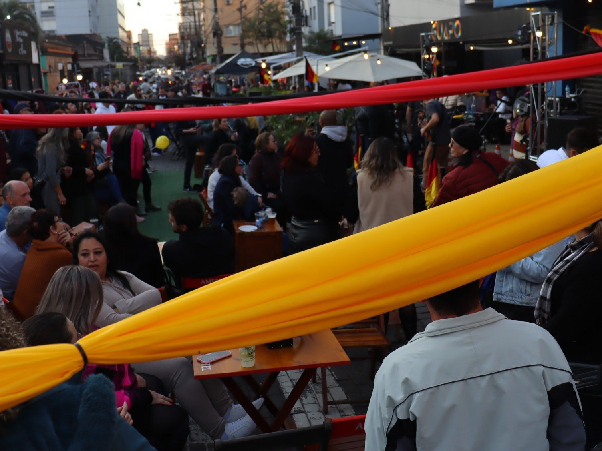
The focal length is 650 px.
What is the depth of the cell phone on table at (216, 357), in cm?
379.9
